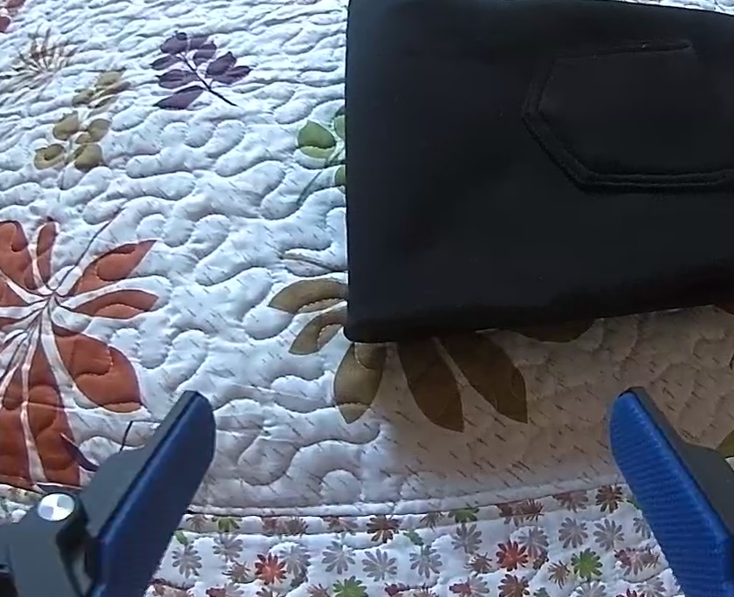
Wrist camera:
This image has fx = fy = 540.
<question>Quick check: how far is the bed at (3, 210) from the black pants at (597, 167)? Report lengths in cm.</question>
<answer>33.4 cm</answer>
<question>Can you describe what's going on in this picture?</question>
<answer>A gripper with two open jaws is positioned over a white quilted cover printed with colourful leaves and flowers. A folded black garment with a stitched pocket lies on the cover towards the upper right, and the jaws aren't holding anything.</answer>
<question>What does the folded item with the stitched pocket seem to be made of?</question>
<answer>Smooth fabric</answer>
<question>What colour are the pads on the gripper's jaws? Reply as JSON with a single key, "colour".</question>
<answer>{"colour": "blue"}</answer>
<question>Of the two, the bed at (3, 210) and the black pants at (597, 167), which is closest to the camera?</question>
<answer>The black pants</answer>
